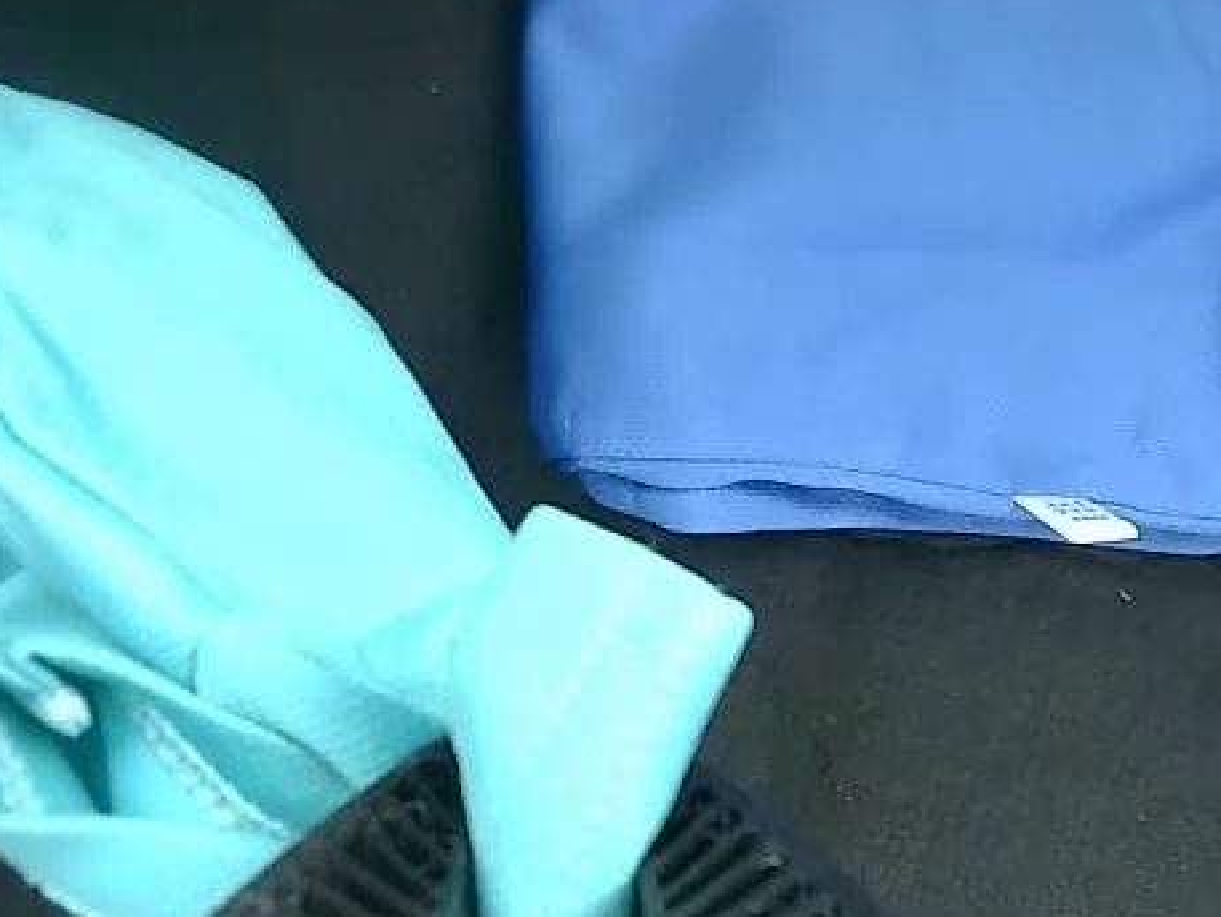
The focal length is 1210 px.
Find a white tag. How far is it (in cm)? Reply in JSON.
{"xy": [1083, 523], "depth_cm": 23.3}
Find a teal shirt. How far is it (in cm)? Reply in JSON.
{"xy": [17, 350], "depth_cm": 12.4}
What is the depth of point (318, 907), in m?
0.10
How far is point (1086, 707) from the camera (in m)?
0.27
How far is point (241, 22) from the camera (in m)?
0.23
